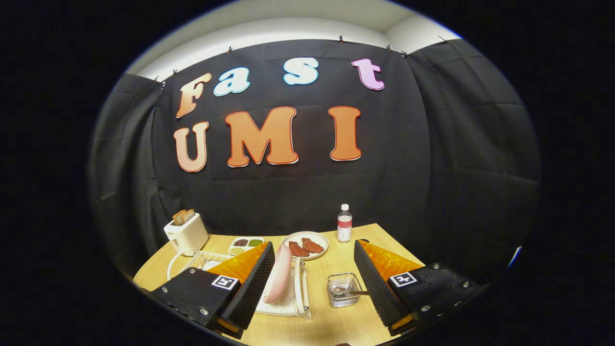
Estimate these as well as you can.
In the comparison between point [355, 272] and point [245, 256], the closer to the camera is point [245, 256].
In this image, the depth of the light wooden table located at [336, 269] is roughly 42.7 cm.
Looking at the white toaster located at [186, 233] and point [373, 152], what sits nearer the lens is the white toaster located at [186, 233].
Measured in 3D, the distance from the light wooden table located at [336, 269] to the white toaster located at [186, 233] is 57.6 cm.
